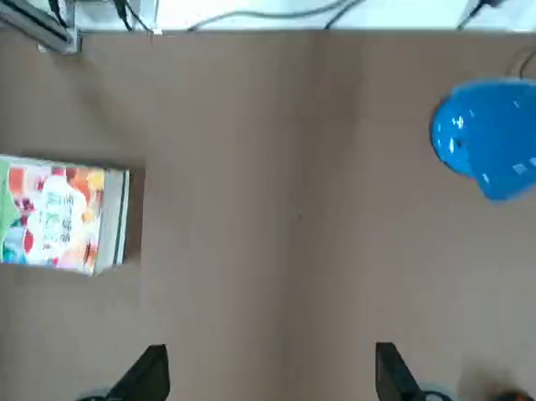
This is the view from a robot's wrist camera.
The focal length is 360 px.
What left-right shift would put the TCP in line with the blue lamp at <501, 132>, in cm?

16.5 centimeters to the right to line up with the blue lamp at <501, 132>.

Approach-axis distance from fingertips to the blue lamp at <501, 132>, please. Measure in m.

The blue lamp at <501, 132>: 0.125 meters.

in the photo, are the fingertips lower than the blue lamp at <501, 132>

Yes.

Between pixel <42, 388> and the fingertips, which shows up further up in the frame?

The fingertips are further up in the frame.

